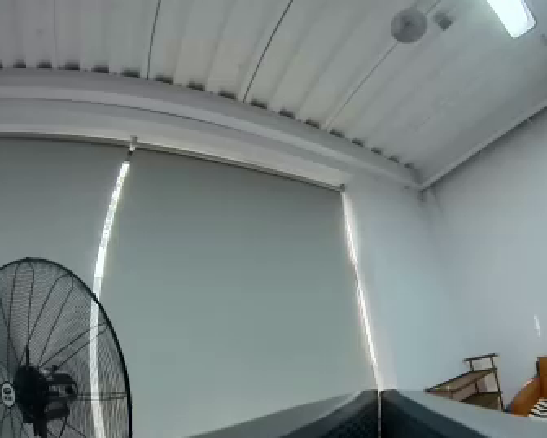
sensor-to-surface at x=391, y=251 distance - 1.91 meters.
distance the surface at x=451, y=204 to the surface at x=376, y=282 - 1.37 meters.
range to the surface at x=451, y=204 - 2.16 meters.
